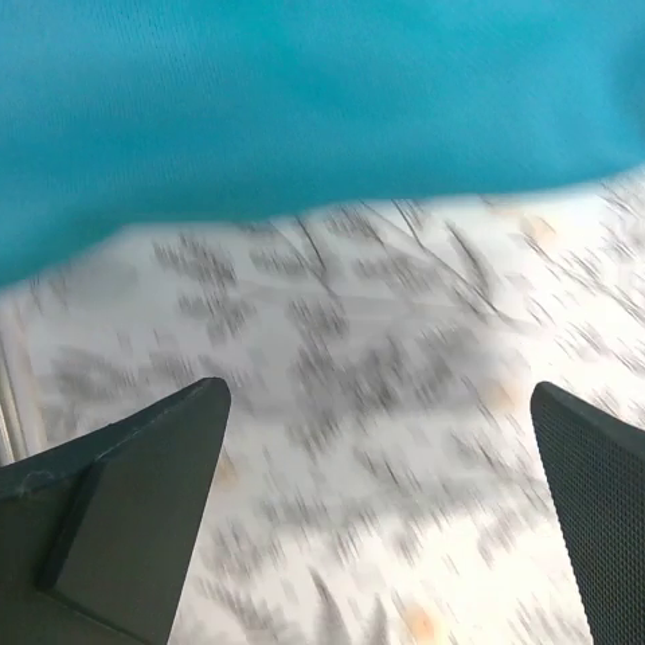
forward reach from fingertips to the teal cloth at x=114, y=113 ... 2.3 inches
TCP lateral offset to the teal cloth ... left by 2.9 inches
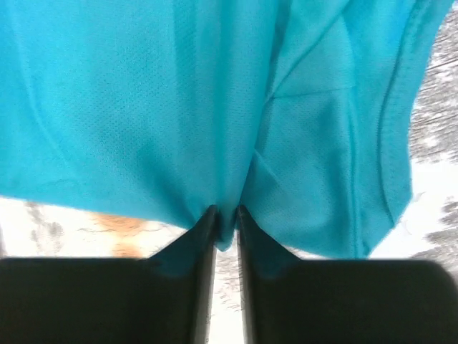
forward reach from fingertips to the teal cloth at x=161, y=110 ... 1.6 inches
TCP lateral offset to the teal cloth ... left by 1.4 inches
